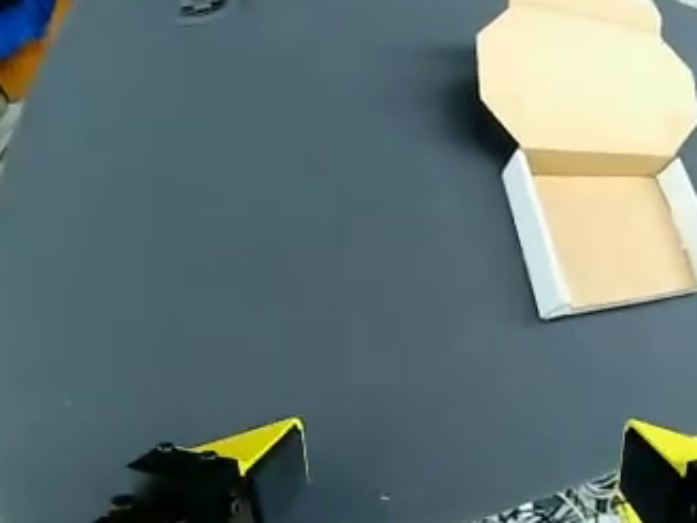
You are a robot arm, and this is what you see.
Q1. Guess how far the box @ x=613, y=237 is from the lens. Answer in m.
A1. Maybe 0.366 meters.

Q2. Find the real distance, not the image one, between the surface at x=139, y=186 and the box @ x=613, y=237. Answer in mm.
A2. Straight line: 436 millimeters.

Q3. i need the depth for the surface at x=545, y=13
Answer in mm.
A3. Around 338 millimeters.

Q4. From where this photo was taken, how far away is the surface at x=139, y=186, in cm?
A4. Around 36.8 centimeters.

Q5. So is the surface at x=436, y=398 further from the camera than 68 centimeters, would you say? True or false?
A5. False

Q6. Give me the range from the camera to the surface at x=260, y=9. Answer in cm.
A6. Maybe 45.8 centimeters.

